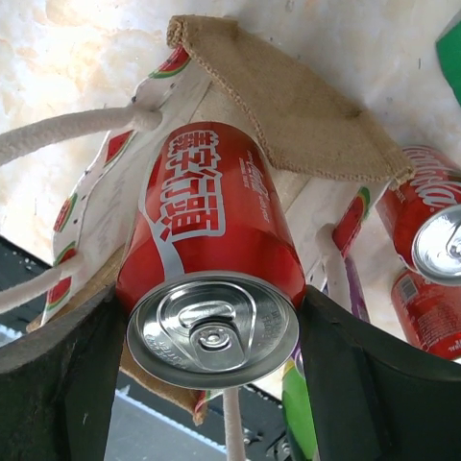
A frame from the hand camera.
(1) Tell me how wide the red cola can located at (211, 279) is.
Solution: 5.6 centimetres
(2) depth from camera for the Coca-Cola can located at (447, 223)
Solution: 21.1 centimetres
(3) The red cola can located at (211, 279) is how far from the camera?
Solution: 10.2 centimetres
